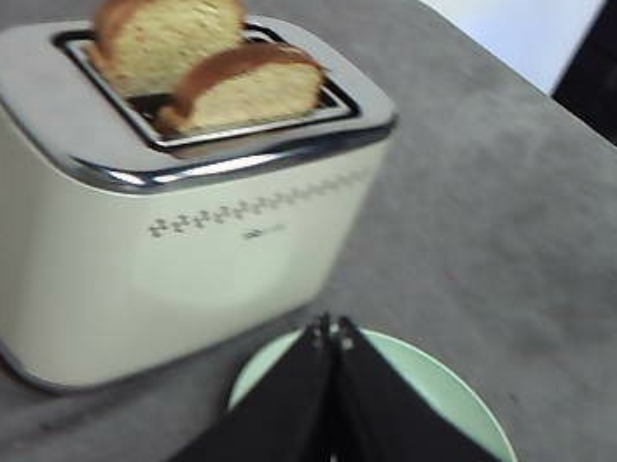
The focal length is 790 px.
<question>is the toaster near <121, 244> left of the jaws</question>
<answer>yes</answer>
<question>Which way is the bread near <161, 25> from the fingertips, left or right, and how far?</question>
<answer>9.9 centimetres to the left</answer>
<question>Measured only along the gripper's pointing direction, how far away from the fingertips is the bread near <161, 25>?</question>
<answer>about 35.3 centimetres</answer>
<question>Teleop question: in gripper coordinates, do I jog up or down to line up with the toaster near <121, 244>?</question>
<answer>down</answer>
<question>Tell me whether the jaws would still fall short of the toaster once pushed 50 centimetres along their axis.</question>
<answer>no</answer>
